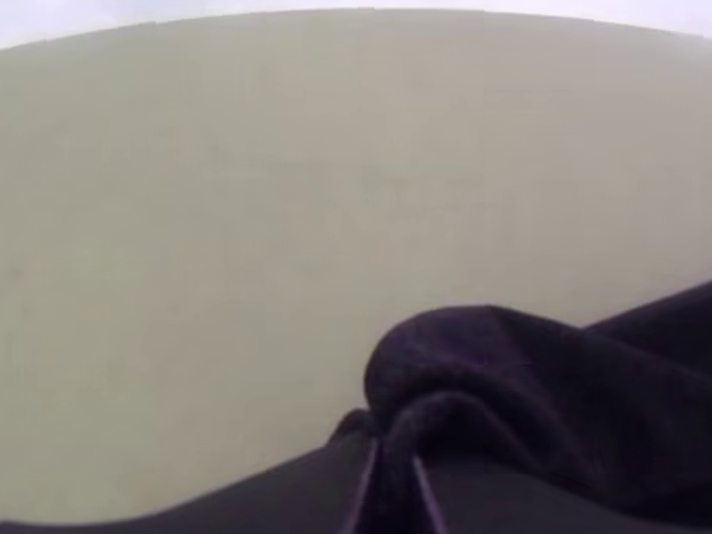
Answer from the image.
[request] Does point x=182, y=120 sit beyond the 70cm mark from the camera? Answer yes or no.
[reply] No.
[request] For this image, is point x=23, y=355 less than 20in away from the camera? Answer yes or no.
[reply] Yes.
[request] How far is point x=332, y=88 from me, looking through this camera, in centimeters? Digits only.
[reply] 31.6
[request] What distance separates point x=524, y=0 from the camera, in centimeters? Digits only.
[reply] 48.4
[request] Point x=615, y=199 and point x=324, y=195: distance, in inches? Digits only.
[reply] 5.8
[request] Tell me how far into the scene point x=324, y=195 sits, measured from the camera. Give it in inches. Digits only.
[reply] 10.7
